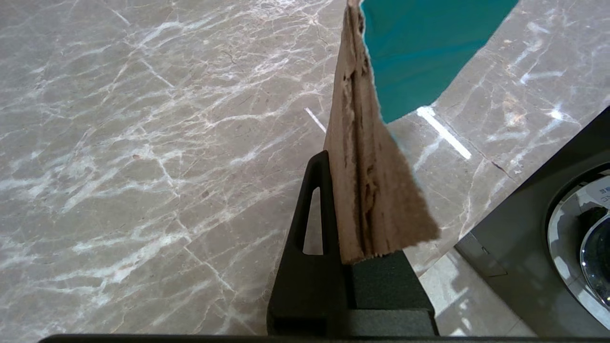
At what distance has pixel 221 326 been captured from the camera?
0.157 m

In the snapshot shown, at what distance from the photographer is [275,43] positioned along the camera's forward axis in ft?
0.773

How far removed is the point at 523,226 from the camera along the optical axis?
2.243ft

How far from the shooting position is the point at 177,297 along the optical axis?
0.162 metres

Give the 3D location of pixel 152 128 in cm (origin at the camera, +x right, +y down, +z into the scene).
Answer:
(-10.0, -3.0, 20.4)

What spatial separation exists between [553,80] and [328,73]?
0.549 feet

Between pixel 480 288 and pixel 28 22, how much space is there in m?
1.129

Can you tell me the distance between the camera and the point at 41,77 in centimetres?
22.1

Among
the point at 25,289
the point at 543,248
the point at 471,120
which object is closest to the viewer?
the point at 25,289

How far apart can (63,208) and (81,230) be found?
0.019 metres

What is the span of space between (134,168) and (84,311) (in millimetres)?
81

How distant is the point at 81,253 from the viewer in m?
0.171

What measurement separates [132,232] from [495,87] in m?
0.259

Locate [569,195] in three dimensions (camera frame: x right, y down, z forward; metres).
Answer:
(0.466, 0.036, 0.549)

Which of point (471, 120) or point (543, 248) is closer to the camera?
point (471, 120)

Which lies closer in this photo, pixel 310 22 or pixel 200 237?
pixel 200 237

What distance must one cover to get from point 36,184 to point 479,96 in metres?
0.294

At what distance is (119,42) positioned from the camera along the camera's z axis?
235 mm

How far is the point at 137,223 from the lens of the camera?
0.178m

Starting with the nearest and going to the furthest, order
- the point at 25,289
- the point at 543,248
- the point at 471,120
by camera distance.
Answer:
1. the point at 25,289
2. the point at 471,120
3. the point at 543,248

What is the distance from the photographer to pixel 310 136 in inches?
7.97

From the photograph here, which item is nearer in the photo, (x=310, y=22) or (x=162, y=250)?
(x=162, y=250)

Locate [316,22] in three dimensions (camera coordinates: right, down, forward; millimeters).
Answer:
(9, -119, 245)
